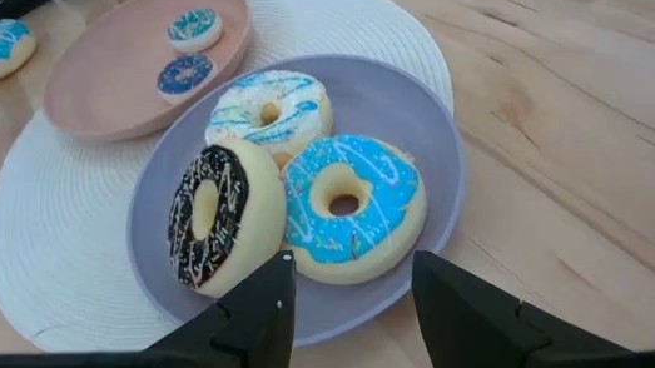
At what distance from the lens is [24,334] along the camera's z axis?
0.773ft

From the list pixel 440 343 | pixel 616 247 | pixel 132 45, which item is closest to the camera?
pixel 440 343

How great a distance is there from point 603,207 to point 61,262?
1.054ft

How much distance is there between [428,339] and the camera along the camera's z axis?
9.5 cm

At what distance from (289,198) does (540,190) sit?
0.132 metres

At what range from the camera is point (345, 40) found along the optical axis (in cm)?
32.5

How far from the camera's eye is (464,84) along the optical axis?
0.273 metres

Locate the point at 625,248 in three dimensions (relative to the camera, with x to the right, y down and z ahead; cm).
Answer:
(13.9, 3.0, 19.2)

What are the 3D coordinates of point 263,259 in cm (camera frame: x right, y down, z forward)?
(-2.9, 3.4, 18.2)

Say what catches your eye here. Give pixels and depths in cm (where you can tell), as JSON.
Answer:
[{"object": "white donut", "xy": [267, 113], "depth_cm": 26.6}, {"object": "purple plate", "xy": [427, 119], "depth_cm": 23.8}, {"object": "chocolate donut", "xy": [211, 217], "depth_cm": 20.3}, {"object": "blue donut", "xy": [352, 207]}]

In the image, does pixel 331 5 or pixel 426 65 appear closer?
pixel 426 65

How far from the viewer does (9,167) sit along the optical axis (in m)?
0.334

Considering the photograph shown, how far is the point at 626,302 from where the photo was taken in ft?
0.586

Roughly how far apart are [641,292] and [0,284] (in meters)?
0.369

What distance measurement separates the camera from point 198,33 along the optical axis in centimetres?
34.6

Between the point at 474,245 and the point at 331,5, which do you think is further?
the point at 331,5

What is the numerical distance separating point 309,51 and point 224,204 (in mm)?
184

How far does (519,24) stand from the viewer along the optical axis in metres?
0.295
